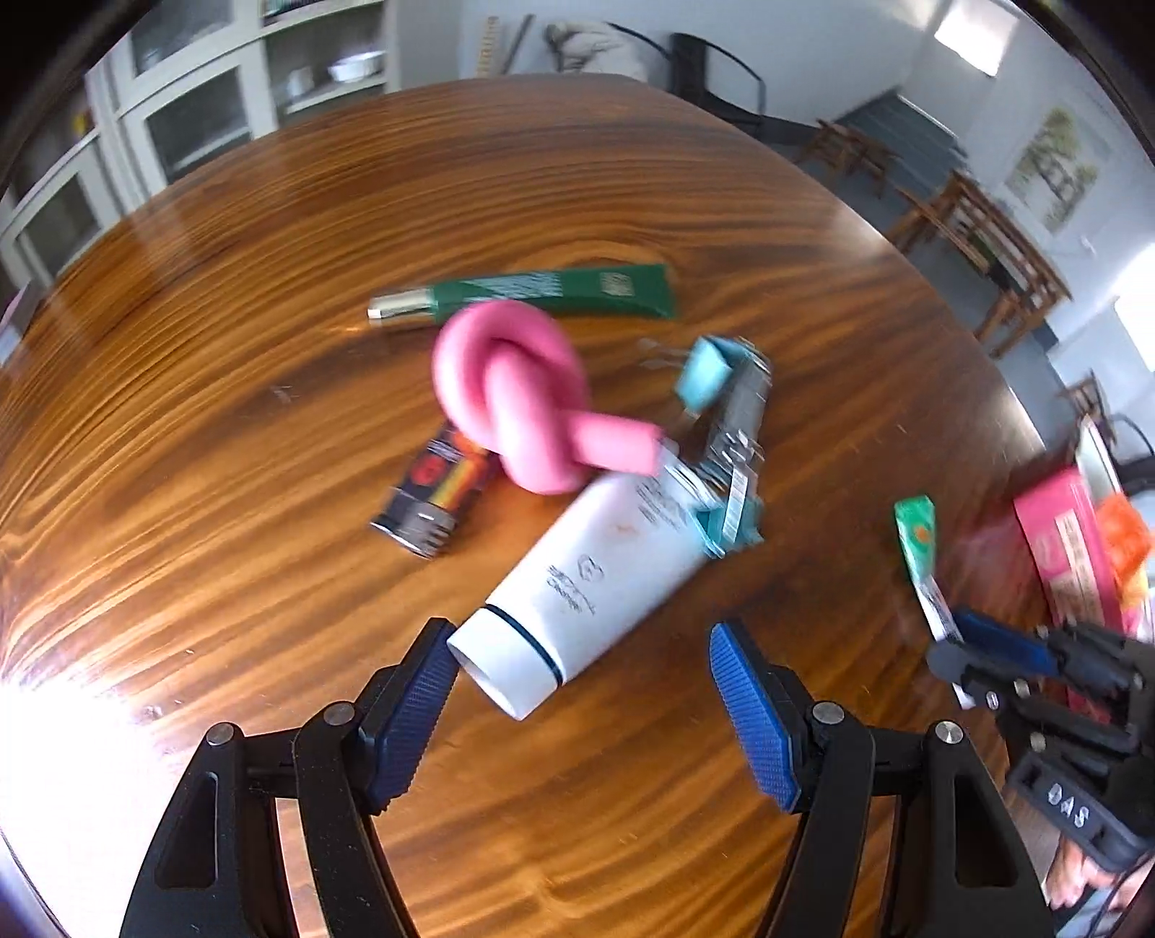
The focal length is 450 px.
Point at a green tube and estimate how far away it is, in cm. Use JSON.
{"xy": [635, 288], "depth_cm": 17.0}
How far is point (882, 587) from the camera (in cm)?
15.2
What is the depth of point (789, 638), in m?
0.138
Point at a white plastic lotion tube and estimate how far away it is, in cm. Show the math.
Pixel: (623, 545)
Edge pixels: (538, 541), (624, 633)
Apparent size = √((624 − 538)² + (633 − 541)²) = 126 px
True size ≈ 3.4 cm
Distance = focal length × true size / apparent size = 450 × 3.4 / 126 = 12.1 cm
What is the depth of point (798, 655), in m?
0.136
